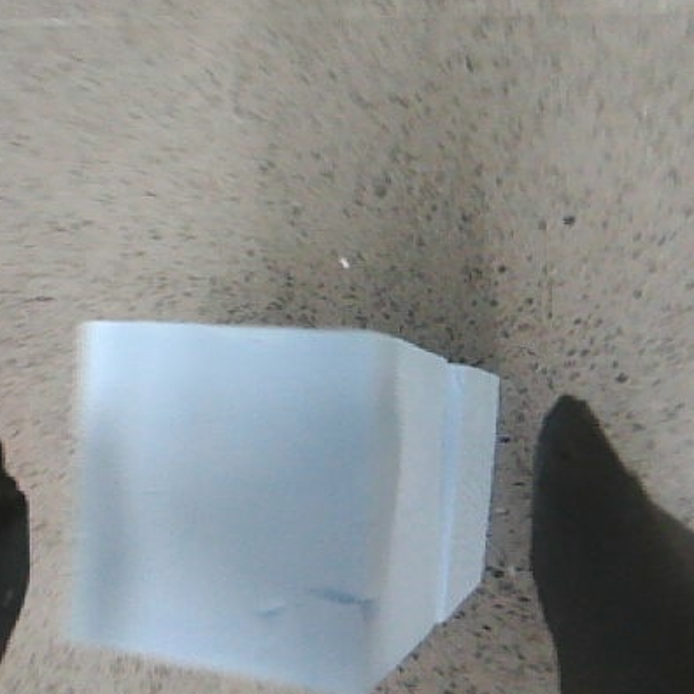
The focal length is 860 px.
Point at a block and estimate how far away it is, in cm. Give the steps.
Position in the image: (286, 482)
Endpoints: (277, 682), (289, 330)
Size in pixels = √((289 − 277)² + (682 − 330)²) = 352 px
Real size ≈ 5.8 cm
Distance from the camera = focal length × real size ÷ size in pixels = 860 × 5.8 ÷ 352 = 14.2 cm
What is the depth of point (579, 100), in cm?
25.3
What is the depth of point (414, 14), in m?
0.273
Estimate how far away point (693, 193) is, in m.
0.239
